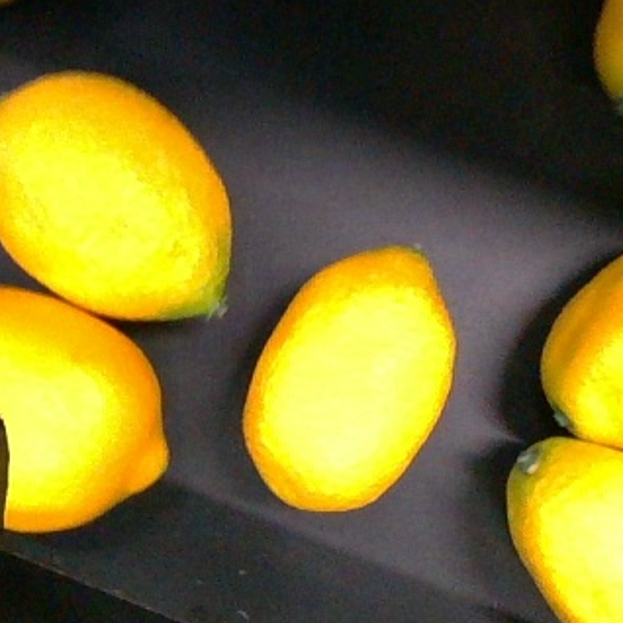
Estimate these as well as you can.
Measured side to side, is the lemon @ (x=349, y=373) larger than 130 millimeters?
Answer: No.
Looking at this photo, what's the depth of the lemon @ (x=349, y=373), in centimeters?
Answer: About 20.9 centimeters from the camera.
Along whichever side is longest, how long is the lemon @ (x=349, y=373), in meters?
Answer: Best guess, 0.080 meters.
